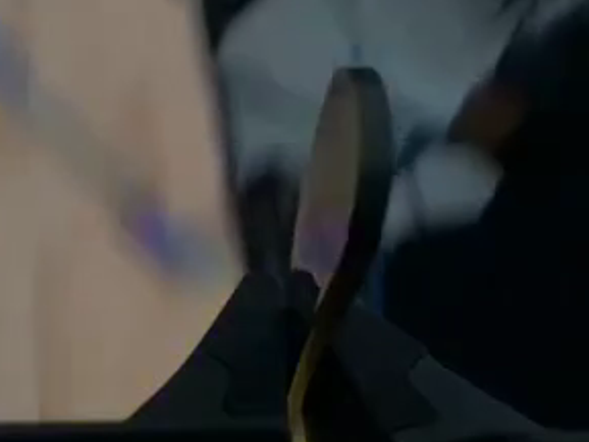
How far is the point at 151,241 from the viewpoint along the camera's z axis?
0.407m

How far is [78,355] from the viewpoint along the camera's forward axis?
33.4 cm

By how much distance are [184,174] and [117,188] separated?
2.53 inches

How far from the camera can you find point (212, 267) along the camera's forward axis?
436mm

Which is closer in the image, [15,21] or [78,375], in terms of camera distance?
[78,375]

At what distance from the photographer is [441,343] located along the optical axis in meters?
0.686

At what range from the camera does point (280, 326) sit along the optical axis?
83 millimetres

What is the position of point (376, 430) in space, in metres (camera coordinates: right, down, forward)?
(0.008, 0.020, 0.065)

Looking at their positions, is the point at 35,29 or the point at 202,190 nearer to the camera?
the point at 35,29

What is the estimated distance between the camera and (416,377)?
7.2 centimetres

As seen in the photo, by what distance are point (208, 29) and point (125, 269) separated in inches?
10.81

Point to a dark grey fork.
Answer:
[337, 204]

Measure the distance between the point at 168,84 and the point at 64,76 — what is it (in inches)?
3.70

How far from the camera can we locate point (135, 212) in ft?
1.337

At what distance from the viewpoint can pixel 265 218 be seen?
44.7cm

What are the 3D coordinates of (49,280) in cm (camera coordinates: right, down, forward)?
(-13.0, 3.1, 34.1)

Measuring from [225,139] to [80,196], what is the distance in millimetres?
156
